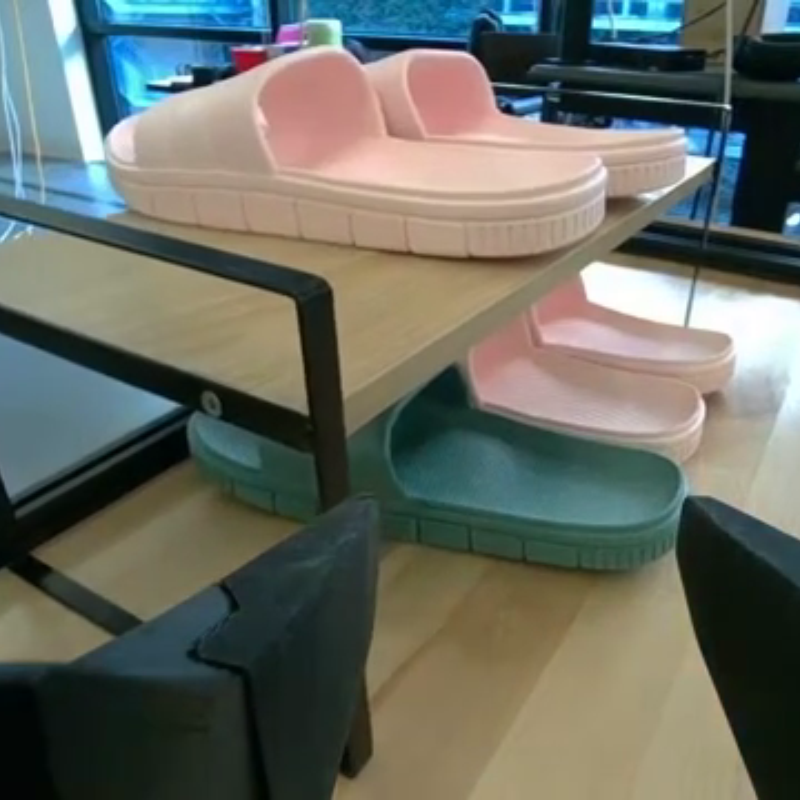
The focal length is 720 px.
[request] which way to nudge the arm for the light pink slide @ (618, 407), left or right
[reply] Right
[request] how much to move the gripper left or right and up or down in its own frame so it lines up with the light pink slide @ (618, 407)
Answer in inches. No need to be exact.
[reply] Right: 3 in and down: 4 in
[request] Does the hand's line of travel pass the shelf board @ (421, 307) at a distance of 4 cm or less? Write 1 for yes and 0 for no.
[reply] 1
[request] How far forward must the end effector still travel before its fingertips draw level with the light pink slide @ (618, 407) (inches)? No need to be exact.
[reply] 12 in
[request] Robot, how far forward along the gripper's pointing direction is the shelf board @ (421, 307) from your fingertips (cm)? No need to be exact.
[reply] 13 cm
